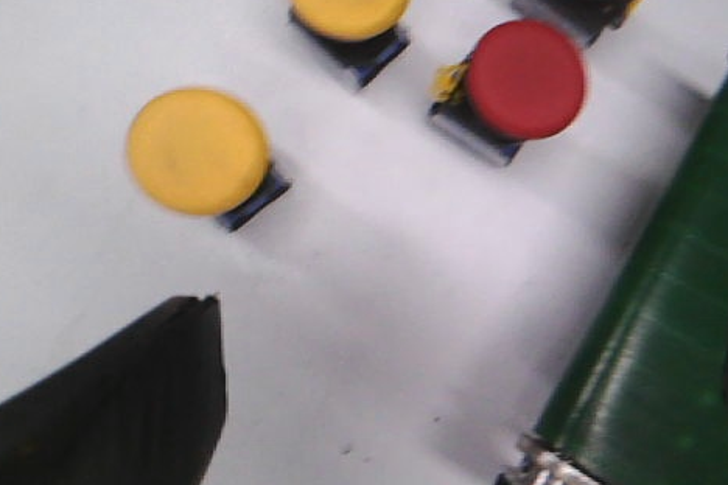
Question: How far must I push the gripper forward so the fingertips line up with the red button near x=525, y=81? No need to be exact.
Answer: About 130 mm

Question: Relative to the claw's center line in the wrist camera, how far up or down is the red button near x=525, y=81? No need to be exact.
Answer: 16 mm up

Question: Check whether the red button near x=525, y=81 lies right of the TCP.
Answer: Yes

